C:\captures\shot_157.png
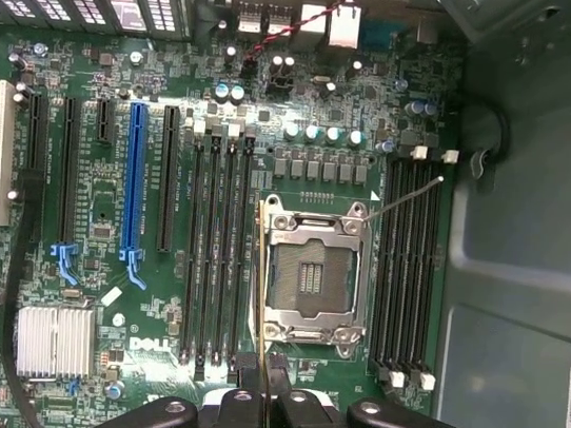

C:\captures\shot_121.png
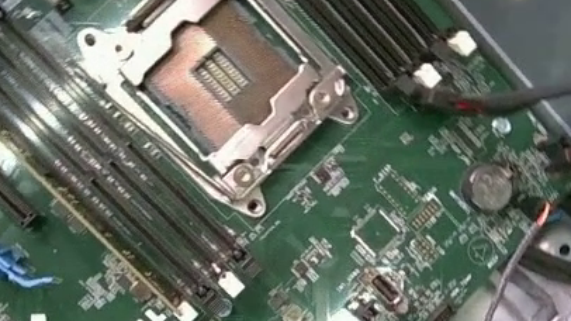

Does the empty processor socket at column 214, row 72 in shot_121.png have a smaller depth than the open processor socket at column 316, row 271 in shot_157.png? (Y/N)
Y
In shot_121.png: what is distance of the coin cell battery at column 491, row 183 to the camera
~24.0 cm
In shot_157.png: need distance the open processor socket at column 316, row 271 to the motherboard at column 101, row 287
~13.8 cm
